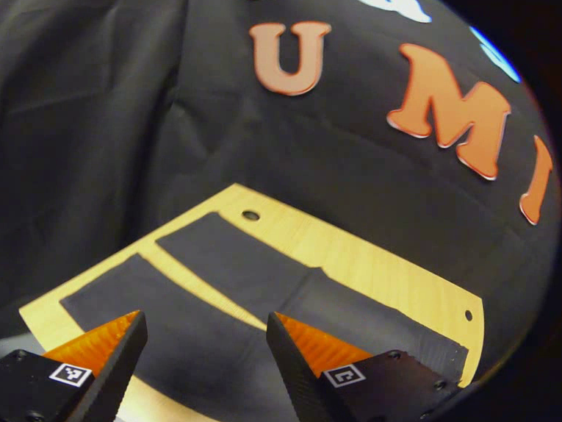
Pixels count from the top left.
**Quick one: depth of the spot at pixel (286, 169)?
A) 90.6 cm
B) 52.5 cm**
A) 90.6 cm

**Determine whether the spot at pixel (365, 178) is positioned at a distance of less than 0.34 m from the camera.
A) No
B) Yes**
A) No

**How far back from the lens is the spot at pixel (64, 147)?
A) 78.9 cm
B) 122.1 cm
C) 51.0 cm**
C) 51.0 cm

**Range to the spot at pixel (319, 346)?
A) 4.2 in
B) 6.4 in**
A) 4.2 in

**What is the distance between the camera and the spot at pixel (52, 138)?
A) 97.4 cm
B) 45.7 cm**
B) 45.7 cm

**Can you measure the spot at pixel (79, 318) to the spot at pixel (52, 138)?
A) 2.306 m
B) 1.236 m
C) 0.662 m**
C) 0.662 m

